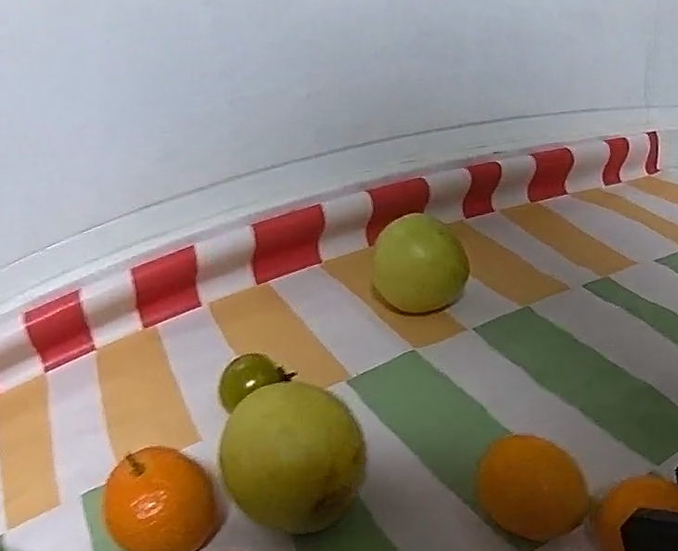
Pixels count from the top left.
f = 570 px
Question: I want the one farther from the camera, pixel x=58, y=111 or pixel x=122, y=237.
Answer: pixel x=122, y=237

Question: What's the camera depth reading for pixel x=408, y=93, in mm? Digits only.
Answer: 361

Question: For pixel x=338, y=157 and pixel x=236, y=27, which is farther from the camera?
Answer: pixel x=338, y=157

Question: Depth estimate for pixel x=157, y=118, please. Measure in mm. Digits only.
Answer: 297

